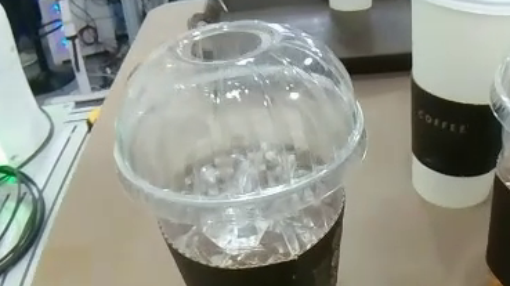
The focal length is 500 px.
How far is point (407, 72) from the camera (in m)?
0.533
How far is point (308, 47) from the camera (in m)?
0.161
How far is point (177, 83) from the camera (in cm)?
15.0
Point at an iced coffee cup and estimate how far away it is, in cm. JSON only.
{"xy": [239, 127], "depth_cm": 14.9}
